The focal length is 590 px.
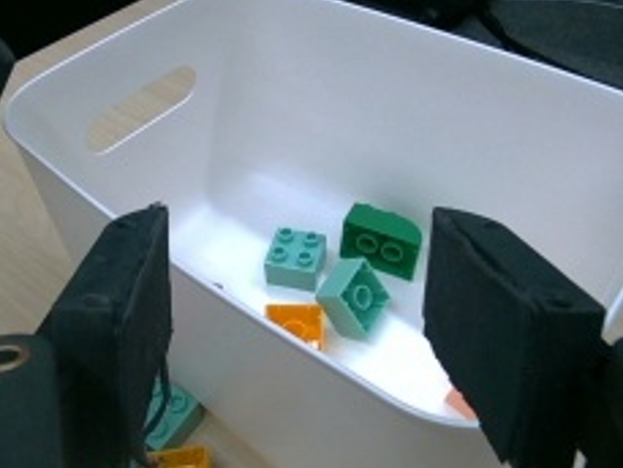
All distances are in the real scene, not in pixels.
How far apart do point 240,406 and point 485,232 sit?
0.625 feet

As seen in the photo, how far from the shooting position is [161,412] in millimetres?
293

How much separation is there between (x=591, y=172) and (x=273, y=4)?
0.632ft

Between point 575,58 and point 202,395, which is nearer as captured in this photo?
point 202,395

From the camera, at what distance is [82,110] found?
0.985 feet

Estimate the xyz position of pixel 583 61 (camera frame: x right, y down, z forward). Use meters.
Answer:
(0.743, -0.478, 1.692)

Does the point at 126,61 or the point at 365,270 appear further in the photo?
the point at 365,270

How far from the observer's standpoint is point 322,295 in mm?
325

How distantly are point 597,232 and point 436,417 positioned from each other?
0.556ft

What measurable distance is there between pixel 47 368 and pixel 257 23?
324mm

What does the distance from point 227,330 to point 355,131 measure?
19.7 centimetres

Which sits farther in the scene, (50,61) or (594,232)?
(50,61)

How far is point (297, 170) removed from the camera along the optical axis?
414 millimetres

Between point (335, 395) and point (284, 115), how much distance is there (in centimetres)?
24.5

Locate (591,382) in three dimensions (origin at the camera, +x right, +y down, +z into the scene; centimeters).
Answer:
(3.3, 1.8, 7.4)

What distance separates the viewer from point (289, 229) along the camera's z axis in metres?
0.371

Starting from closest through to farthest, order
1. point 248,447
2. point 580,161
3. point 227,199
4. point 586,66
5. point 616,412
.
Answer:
point 616,412 < point 580,161 < point 248,447 < point 227,199 < point 586,66

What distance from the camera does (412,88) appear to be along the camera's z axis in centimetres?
32.3

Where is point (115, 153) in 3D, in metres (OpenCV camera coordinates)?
(-0.114, -0.046, 0.332)

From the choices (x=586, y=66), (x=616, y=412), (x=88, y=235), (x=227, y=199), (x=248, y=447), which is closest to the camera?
(x=616, y=412)

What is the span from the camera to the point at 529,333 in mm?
74

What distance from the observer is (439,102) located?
0.317 metres

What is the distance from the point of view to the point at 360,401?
0.569ft
